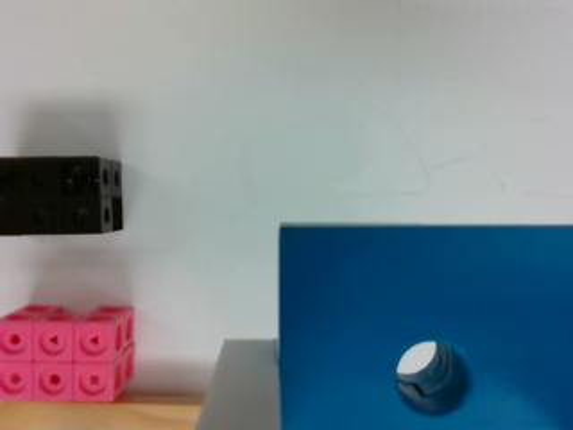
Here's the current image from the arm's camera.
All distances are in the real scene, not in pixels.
**Question:** Can you measure point [271, 203] to point [117, 138]? Roughly is fine. Don't use digits.
**Answer:** four inches

**Question:** How far is point [29, 271] from point [548, 167]? Roughly is fine. Don't use digits.
**Answer:** twelve inches

**Question:** Distance of point [174, 251] from the lens? Roughly is fine. Don't use digits.
**Answer:** twelve inches

**Question:** Point [117, 138] is how far from the camera? Roughly is fine. Don't use digits.
**Answer:** twelve inches

**Question:** From this vantage point, how far off is point [548, 167]? Roughly is fine. Don't use digits.
**Answer:** twelve inches

**Question:** Along the viewing direction, how far away is point [81, 350]? Roughly is fine. Don't use digits.
**Answer:** eleven inches

**Question:** Determine the distance from point [81, 350] to point [174, 251]. Roughly is fine. Don't use digits.
**Answer:** three inches

